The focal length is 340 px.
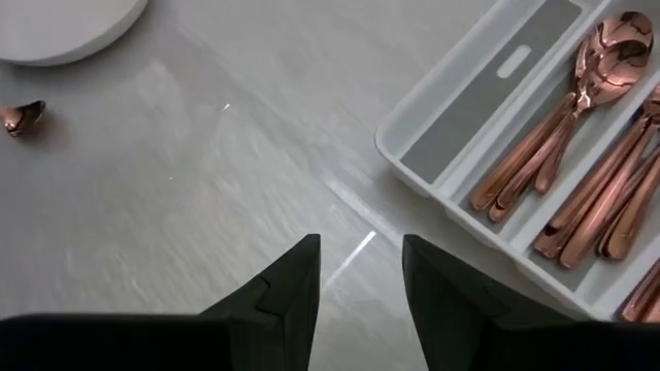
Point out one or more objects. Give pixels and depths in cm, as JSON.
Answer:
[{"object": "tray", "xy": [433, 123], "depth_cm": 27.6}, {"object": "plate", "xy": [62, 25], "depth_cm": 36.1}]

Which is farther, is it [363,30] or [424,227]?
[363,30]

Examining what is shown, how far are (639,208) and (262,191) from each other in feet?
0.88

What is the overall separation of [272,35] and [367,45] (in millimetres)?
97

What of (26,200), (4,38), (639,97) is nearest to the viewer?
(639,97)

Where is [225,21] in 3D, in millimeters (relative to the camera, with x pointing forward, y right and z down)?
(348, -112, -175)

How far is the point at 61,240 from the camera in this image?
0.28 metres

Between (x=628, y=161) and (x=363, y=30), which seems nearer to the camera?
(x=628, y=161)

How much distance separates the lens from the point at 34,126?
0.32 m

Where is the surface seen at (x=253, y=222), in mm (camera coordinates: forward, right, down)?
(265, -63, 28)

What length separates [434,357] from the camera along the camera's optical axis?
0.267 ft

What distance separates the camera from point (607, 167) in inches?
9.08

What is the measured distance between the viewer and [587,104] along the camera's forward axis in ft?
0.83

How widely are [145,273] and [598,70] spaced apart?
1.257 feet

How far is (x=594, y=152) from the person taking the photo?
0.724 feet

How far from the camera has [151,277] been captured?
25.7 centimetres

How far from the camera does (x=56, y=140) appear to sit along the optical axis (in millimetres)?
312

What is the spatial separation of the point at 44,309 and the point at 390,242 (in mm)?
271
